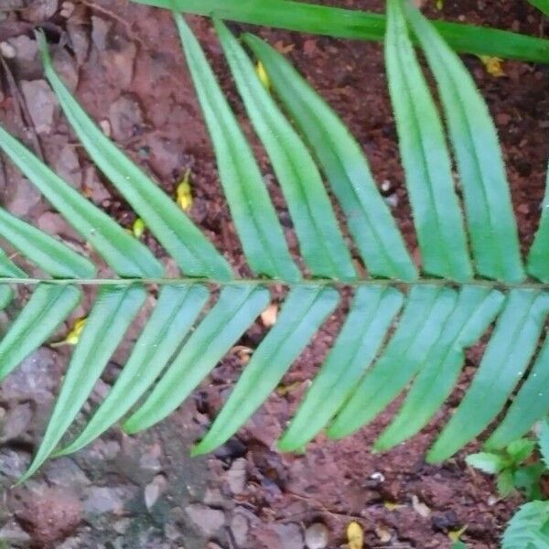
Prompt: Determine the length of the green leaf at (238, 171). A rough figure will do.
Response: Around 7 cm

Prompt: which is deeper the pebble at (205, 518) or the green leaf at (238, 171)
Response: The pebble

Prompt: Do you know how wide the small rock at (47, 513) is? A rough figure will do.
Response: Around 2 cm

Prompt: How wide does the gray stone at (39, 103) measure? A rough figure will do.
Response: Around 1 cm

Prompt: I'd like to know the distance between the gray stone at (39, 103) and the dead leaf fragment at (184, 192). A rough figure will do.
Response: Around 6 cm

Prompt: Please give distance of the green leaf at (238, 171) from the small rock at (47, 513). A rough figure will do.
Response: Around 16 cm

